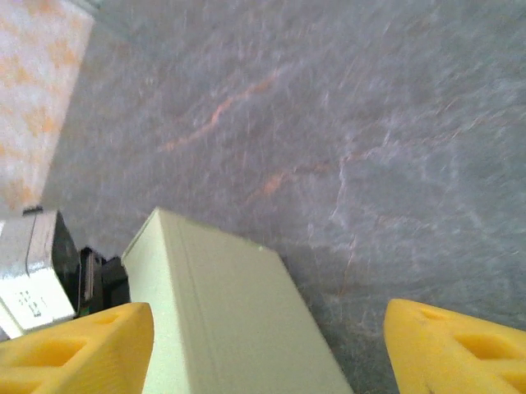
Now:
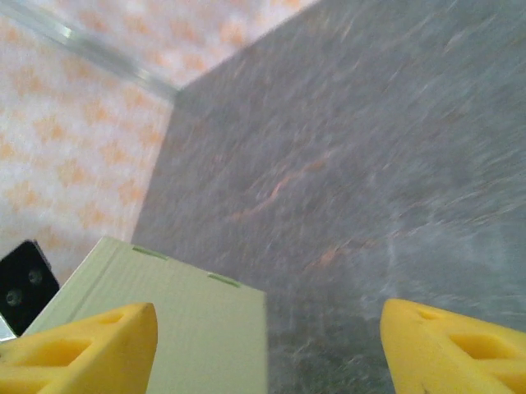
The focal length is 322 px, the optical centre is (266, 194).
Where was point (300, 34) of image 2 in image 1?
out of view
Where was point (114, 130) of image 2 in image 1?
[13, 42]
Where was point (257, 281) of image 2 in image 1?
[194, 214]
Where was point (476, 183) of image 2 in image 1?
[436, 100]
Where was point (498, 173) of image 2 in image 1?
[460, 89]
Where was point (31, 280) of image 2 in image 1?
moved
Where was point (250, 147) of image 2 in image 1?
[186, 67]
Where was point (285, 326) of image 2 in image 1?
hidden
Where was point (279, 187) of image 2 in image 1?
[219, 111]
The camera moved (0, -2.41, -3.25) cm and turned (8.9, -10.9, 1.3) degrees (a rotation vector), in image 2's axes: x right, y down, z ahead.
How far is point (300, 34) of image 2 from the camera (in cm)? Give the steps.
Match in image 1: out of view, so can't triangulate
Depth by eye ~ 44.3 cm
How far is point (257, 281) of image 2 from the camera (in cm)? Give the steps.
Match in image 1: (194, 214)
Lens distortion: small
With the camera's turn undone = (194, 214) rotated by (-8.9, 10.9, -1.3) degrees = (257, 265)
Shift in y = 265 - 281 = -16 px
Pixels from centre = 265 - 194 = 71 px
Depth = (focal length * move down - pixels from centre * move ahead) / shift = (322 * (-2.41) - 71 * (-3.25)) / (-16) = (-776.02 - (-230.75)) / (-16) = -545.27 / (-16) = 34.1 cm
